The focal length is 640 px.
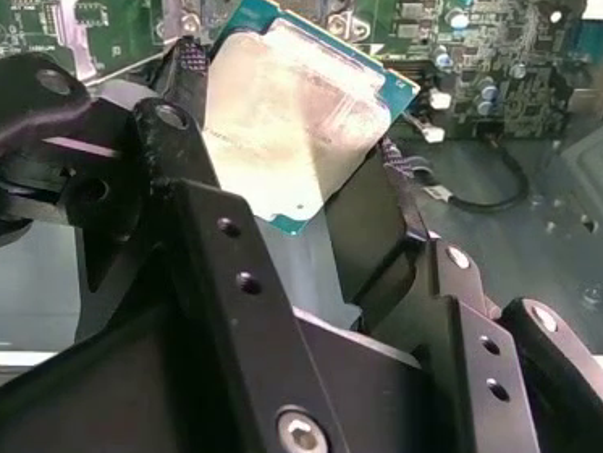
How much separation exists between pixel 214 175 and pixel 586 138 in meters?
0.246

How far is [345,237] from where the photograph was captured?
0.483ft

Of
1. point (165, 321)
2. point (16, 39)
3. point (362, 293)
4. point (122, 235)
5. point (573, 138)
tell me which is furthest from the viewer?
point (573, 138)

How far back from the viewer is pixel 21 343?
0.223 meters

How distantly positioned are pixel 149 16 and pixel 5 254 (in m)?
0.127

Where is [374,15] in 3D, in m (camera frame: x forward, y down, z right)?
(0.301, -0.100, 0.034)

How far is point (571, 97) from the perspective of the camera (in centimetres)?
31.2

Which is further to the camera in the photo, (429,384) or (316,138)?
(316,138)

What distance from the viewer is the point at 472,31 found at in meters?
0.311

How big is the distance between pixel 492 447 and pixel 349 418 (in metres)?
0.016

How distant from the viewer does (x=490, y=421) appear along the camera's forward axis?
0.083m

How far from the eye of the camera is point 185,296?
0.257 feet

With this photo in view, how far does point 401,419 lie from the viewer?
0.277 ft

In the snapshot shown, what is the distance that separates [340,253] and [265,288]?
6.8 centimetres

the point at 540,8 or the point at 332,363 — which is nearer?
the point at 332,363

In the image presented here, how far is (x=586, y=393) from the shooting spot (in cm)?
10.4

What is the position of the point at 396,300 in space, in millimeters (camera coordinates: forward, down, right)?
(122, 13, 17)

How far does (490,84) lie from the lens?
0.329 metres

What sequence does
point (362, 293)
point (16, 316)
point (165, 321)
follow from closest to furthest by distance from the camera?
point (165, 321), point (362, 293), point (16, 316)

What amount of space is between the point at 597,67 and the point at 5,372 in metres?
0.292

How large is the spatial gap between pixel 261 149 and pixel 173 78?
2.6cm

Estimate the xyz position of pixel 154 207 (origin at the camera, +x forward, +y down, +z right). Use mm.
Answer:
(93, -3, -22)
